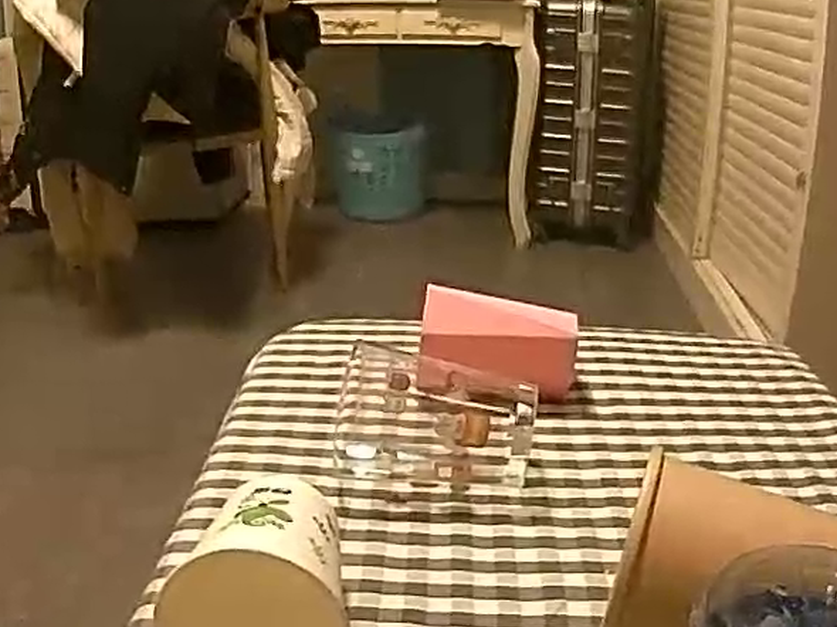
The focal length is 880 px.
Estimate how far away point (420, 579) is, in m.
0.388
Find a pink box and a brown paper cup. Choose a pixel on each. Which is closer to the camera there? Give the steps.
Pink box: pixel (501, 336), depth: about 52.4 cm
Brown paper cup: pixel (698, 522), depth: about 29.6 cm
Compare the depths: 29.6 < 52.4
Closer to the camera: brown paper cup
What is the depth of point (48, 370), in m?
1.779
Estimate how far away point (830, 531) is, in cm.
29.3
